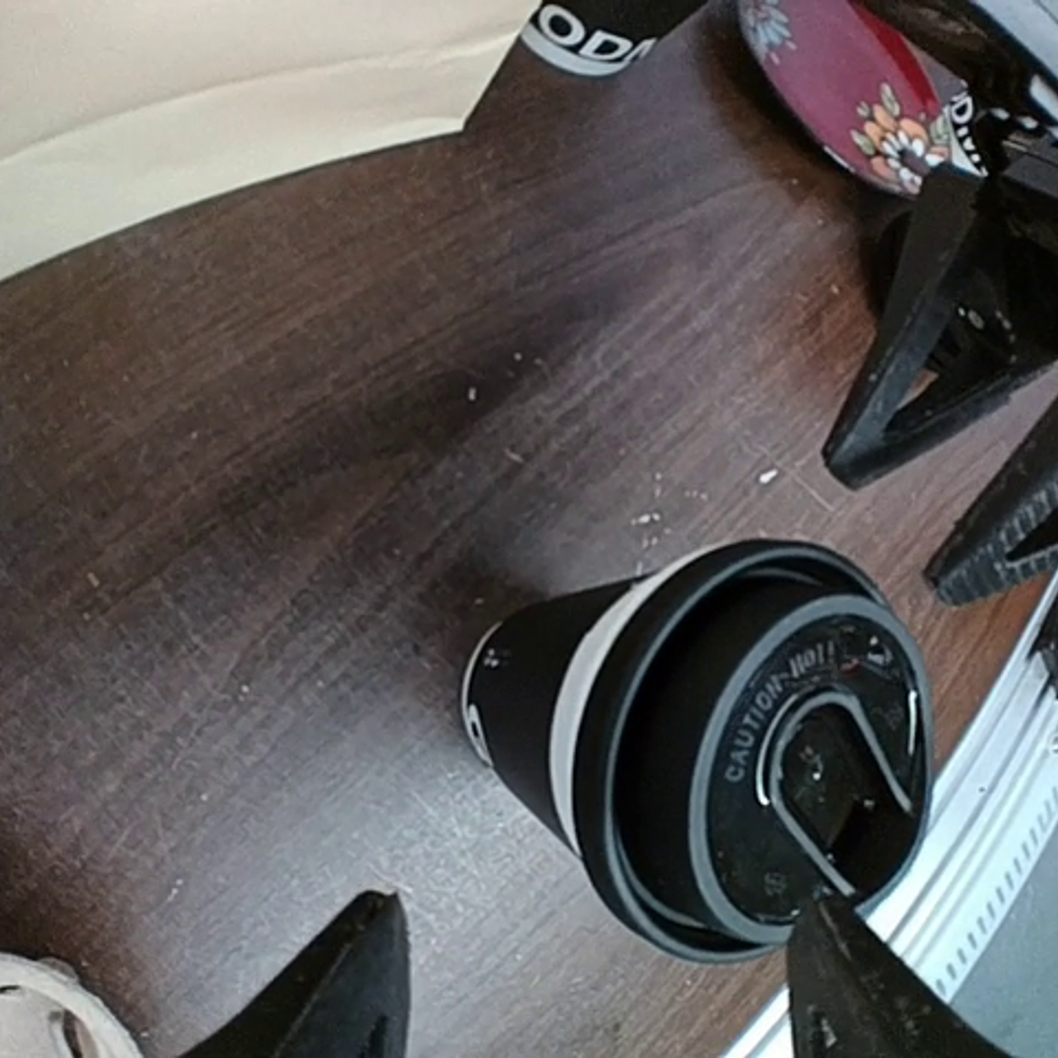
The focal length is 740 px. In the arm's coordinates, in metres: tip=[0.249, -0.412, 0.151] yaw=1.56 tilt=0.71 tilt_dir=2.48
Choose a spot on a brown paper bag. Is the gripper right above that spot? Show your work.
Brown paper bag: pixel (36, 126)
Spot straight below the gripper: (390, 771)
Gap right in the picture ≈ -0.114 m
Gap up in the picture ≈ 0.155 m
Picture right, in the arm's axes = (cos(yaw), sin(yaw)) = (cos(1.56), sin(1.56)) = (0.011, 1.000)
Picture up, in the arm's axes = (-sin(yaw), cos(yaw)) = (-1.000, 0.011)
Move = gap right · picture right + gap up · picture up = -0.114 · (0.011, 1.000) + 0.155 · (-1.000, 0.011) = (-0.156, -0.112) m
New position = tip + move = (0.249, -0.412) + (-0.156, -0.112) = (0.093, -0.524) m
Length of the move = √((-0.156)² + (-0.112)²) = 0.192 m
Lined up (within 0.02 m)? 0.192 ≥ 0.02, so no
